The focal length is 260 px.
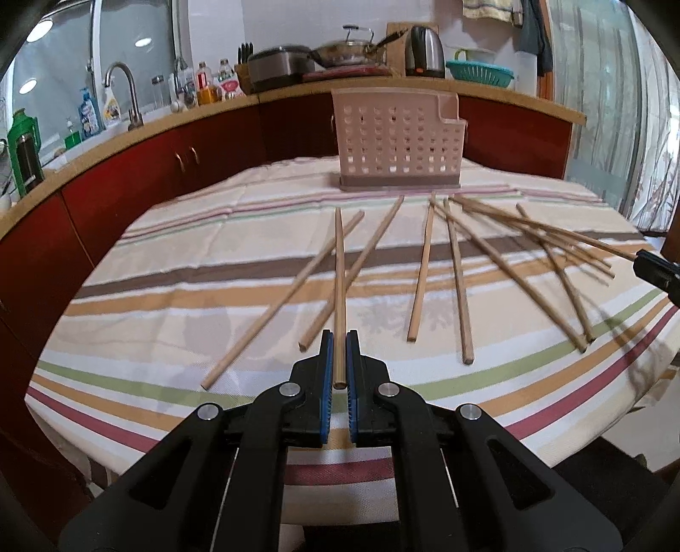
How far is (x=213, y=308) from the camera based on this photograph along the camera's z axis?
0.663ft

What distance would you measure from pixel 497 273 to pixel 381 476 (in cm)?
19.1

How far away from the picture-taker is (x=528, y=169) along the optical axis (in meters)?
0.585

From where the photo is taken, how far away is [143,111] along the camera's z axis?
2.819ft

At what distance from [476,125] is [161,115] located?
1.370 m

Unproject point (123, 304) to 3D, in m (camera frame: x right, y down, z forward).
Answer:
(-0.237, 0.032, 0.211)

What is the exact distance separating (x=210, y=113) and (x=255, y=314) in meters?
0.807

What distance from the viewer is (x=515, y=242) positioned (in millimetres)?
242

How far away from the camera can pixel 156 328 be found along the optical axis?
18.5 centimetres

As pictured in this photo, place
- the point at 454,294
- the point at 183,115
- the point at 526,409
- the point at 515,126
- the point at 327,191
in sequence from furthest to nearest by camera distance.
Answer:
the point at 183,115
the point at 515,126
the point at 327,191
the point at 454,294
the point at 526,409

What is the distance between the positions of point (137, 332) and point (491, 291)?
12.28 inches

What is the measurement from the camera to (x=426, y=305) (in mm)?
189

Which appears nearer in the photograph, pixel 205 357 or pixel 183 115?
pixel 205 357

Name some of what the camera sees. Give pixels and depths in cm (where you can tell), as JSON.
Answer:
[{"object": "wooden counter", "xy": [128, 140]}, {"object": "striped tablecloth", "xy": [170, 297], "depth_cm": 21.5}, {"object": "pink perforated utensil holder", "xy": [398, 142], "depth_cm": 31.0}]

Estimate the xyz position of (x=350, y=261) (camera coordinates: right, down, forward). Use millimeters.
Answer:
(9, -11, 236)

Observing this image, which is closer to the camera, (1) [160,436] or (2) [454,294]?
(1) [160,436]

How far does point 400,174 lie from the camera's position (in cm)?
34.1

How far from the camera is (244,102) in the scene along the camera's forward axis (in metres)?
0.766
